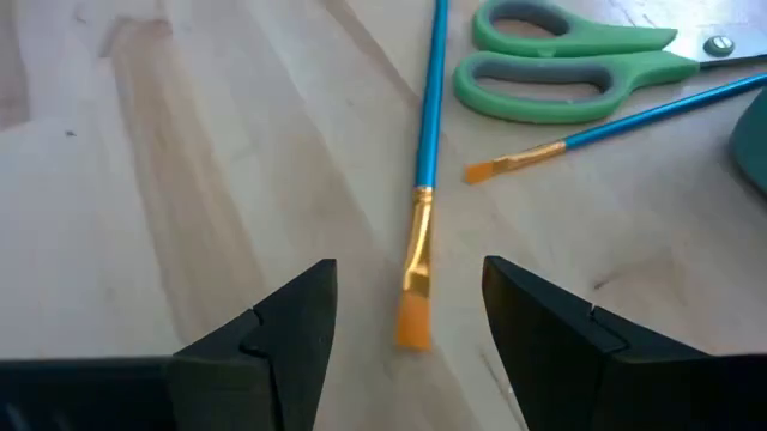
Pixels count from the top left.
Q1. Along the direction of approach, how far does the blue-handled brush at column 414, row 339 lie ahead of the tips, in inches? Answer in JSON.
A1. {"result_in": 0.2}

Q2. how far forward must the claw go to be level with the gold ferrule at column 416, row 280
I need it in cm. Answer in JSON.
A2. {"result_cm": 1.9}

